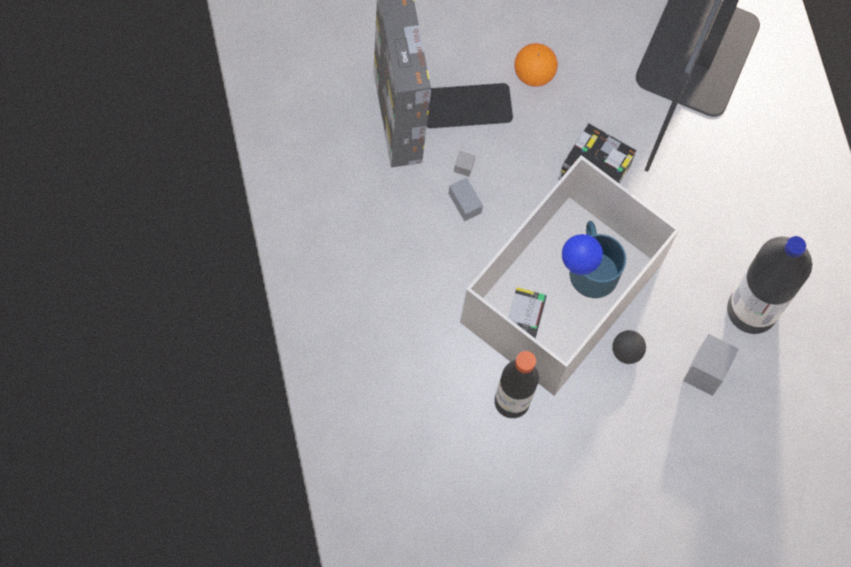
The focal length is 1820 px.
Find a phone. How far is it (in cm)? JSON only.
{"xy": [470, 105], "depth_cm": 315.8}
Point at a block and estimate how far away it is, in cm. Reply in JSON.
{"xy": [710, 364], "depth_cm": 293.8}
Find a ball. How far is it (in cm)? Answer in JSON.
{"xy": [628, 346], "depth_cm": 297.7}
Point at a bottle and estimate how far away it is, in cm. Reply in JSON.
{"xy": [769, 283], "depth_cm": 283.7}
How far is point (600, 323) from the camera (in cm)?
286.6
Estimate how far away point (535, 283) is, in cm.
306.1
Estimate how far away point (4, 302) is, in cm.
368.9
